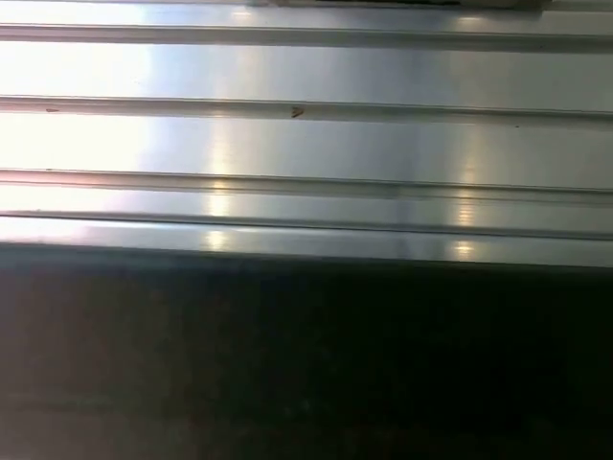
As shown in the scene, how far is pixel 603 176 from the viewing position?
0.623ft

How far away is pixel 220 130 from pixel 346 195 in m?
0.075

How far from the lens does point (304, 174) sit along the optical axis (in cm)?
20.0

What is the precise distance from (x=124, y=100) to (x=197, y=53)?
0.155ft

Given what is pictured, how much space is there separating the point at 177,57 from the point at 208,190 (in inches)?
2.90

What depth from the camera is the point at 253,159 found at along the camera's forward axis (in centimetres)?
20.2

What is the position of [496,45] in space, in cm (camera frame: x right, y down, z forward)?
(10.0, -9.8, 19.5)

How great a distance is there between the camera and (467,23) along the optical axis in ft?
0.644

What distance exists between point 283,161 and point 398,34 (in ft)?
0.296

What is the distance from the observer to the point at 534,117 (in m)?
0.193

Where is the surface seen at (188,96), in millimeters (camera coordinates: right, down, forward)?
(-62, -74, 202)

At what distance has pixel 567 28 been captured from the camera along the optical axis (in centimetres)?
19.2

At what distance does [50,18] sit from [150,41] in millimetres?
58

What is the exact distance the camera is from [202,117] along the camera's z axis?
7.99 inches

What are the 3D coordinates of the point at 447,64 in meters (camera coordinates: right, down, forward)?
(0.075, -0.088, 0.196)

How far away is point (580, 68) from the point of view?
0.628ft

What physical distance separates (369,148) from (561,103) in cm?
10.0

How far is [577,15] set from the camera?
192 millimetres
